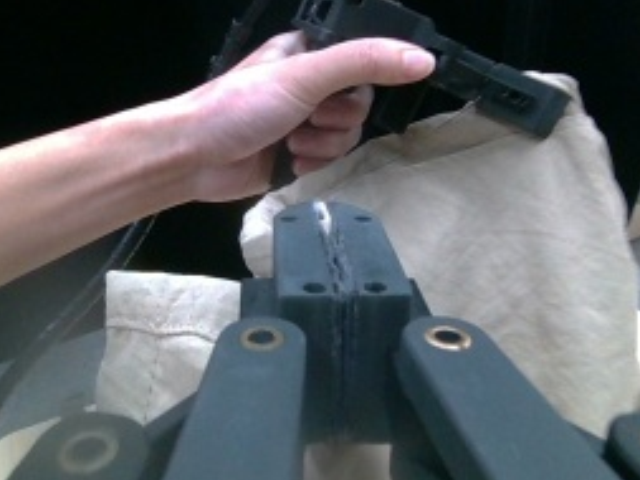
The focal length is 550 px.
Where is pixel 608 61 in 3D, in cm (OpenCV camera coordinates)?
(68.2, -42.7, 135.2)

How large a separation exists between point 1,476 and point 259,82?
37.1cm

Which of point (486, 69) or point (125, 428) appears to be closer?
point (125, 428)

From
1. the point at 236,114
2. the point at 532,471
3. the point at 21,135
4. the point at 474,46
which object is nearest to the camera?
the point at 532,471

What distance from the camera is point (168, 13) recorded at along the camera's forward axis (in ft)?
3.62

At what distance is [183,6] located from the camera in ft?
3.65

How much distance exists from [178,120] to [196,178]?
0.103 feet

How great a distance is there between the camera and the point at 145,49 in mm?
1115

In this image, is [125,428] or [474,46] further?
[474,46]

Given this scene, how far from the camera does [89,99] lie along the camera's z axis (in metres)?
1.11

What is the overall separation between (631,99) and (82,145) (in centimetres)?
139.6

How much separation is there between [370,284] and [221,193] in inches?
8.24

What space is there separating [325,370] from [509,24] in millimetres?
1647

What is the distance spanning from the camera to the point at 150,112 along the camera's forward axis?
25.9cm

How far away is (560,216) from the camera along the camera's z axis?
25.5 cm

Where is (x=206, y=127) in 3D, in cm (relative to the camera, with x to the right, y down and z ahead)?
(-5.4, -5.3, 25.2)

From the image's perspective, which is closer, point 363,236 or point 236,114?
point 363,236

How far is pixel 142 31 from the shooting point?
1.10 m

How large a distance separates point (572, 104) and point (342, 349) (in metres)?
0.24

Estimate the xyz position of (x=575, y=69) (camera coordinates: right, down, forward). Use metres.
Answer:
(0.639, -0.433, 1.425)

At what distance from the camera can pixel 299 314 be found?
81 millimetres

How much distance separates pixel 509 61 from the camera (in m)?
1.55

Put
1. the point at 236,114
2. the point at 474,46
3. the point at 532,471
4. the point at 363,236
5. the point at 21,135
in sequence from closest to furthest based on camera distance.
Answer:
1. the point at 532,471
2. the point at 363,236
3. the point at 236,114
4. the point at 21,135
5. the point at 474,46
